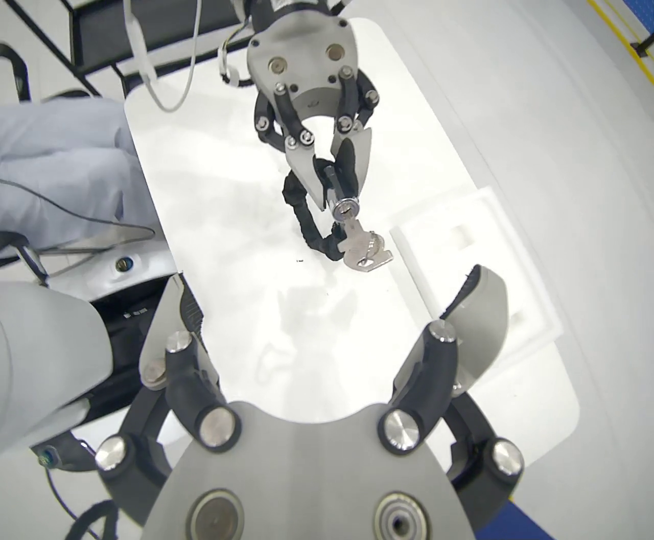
Input: Give me the depth of the surface at (293,379).
1) 42.1 centimetres 2) 16.7 centimetres 3) 67.0 centimetres 4) 26.5 centimetres
Output: 1
Input: What is the depth value of the surface at (170,94)?
1) 49.0 centimetres 2) 90.1 centimetres
Output: 1
Input: Compare the surface at (506,209) with the surface at (289,366): which one is closer to the camera?
1) the surface at (289,366) 2) the surface at (506,209)
Output: 1
Input: Tell me how far into the scene the surface at (100,338) sits, measured from the camera.
1) 22.5 centimetres 2) 124.5 centimetres 3) 39.8 centimetres 4) 70.4 centimetres
Output: 3
Input: Estimate the real-world distance between the surface at (506,209) and the surface at (112,196).
1) 50.1 centimetres 2) 28.6 centimetres 3) 154.4 centimetres 4) 88.0 centimetres
Output: 3
Input: At what distance from the camera does the surface at (386,112) appear?
1) 174.8 centimetres 2) 77.2 centimetres 3) 51.3 centimetres 4) 116.2 centimetres
Output: 3
Input: the depth at the surface at (112,196)?
1) 19.1 centimetres 2) 32.4 centimetres 3) 55.0 centimetres
Output: 3
